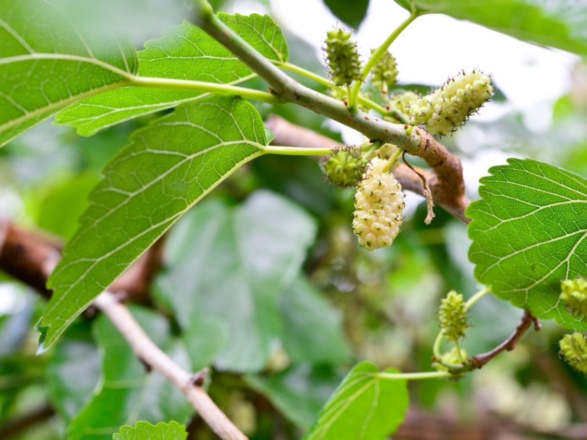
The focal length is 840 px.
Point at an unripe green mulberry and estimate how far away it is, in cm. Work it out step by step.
Pixel: (377, 207)
Endpoints: (375, 249), (381, 159)
Apparent span = sqrt((381 - 375)^2 + (249 - 159)^2) = 90 px
Real span: about 2.1 cm
Distance = focal length * real span / apparent span = 840 * 2.1 / 90 = 19.6 cm
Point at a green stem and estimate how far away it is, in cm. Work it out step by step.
Pixel: (204, 88)
Endpoints: (129, 79), (282, 101)
Apparent span = sqrt((282 - 129)^2 + (101 - 79)^2) = 155 px
Real span: about 3.6 cm
Distance = focal length * real span / apparent span = 840 * 3.6 / 155 = 19.5 cm
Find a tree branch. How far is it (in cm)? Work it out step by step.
Pixel: (318, 98)
Endpoints: (198, 23), (447, 164)
Apparent span = sqrt((447 - 198)^2 + (164 - 23)^2) = 286 px
Real span: about 6.6 cm
Distance = focal length * real span / apparent span = 840 * 6.6 / 286 = 19.4 cm
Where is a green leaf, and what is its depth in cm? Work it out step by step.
Pixel: (149, 196)
Endpoints: (38, 327), (240, 100)
Apparent span = sqrt((240 - 38)^2 + (327 - 100)^2) = 304 px
Real span: about 7.3 cm
Distance = focal length * real span / apparent span = 840 * 7.3 / 304 = 20.2 cm
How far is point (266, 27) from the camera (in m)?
0.208
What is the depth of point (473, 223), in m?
0.217
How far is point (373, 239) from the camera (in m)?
0.195
